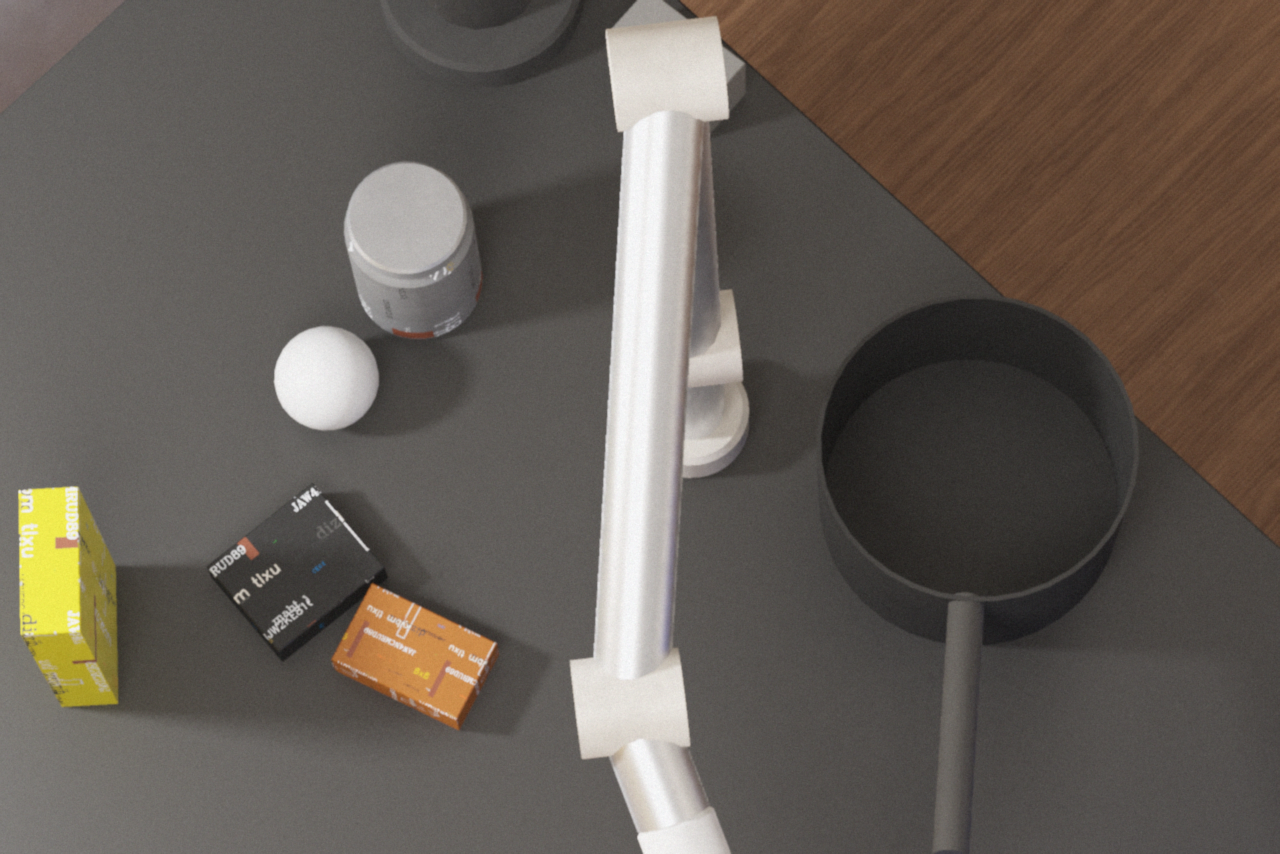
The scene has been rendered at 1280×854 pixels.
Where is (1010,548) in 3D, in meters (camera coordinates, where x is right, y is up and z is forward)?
(0.237, -0.078, 3.032)

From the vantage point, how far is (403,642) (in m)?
2.998

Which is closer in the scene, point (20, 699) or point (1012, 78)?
point (20, 699)

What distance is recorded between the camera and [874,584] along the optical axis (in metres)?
2.962

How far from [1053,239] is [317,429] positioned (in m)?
0.903

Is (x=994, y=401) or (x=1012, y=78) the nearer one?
(x=994, y=401)

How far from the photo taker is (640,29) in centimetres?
261.4

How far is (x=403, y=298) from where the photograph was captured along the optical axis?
9.868 ft

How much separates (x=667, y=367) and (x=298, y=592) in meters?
0.465

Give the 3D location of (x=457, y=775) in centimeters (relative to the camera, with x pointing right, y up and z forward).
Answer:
(-11.5, -22.1, 300.0)

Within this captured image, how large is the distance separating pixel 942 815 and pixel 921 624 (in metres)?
0.183

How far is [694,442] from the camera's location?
3027mm

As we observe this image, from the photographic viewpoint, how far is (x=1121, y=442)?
2991mm

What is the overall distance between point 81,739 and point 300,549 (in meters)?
0.184

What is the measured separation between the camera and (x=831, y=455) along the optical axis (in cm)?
305.4

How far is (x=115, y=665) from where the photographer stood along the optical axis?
301.7 cm

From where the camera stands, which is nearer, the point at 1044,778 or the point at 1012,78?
the point at 1044,778
